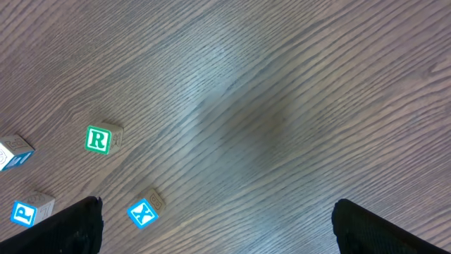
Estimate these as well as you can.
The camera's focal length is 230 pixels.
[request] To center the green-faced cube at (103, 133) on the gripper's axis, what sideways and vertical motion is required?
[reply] left by 5.6 inches and down by 1.9 inches
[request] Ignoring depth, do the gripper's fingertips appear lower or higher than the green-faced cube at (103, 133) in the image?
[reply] lower
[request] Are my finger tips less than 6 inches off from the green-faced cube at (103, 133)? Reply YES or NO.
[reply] NO
